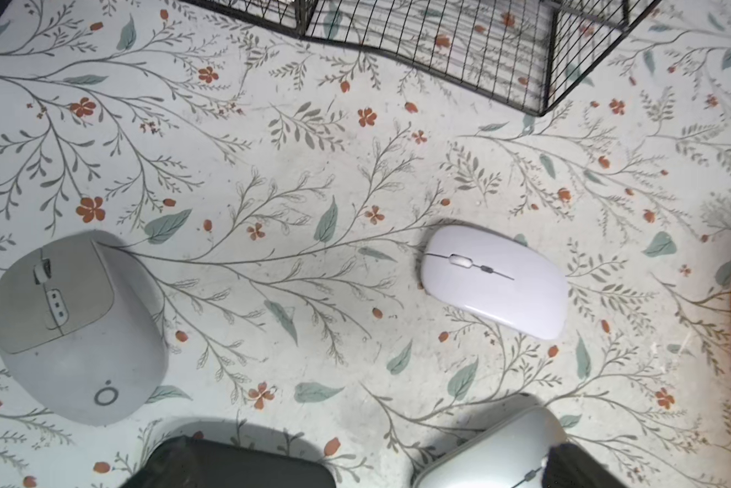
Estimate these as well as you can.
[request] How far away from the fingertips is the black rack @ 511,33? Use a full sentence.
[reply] Measured at the fingertips, my distance to the black rack @ 511,33 is 37.2 centimetres.
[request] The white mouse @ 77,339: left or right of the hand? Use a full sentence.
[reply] The lateral correction needed for the white mouse @ 77,339 is to the left.
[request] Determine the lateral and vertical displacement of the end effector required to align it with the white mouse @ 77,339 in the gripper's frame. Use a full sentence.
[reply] The in-plane displacement from the gripper axis to the white mouse @ 77,339 amounts to 15.4 centimetres to the left and 4.0 centimetres down.
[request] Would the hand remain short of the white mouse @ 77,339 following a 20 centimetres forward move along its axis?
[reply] No.
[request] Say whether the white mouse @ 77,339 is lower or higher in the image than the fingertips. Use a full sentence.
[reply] The white mouse @ 77,339 is higher in the image.
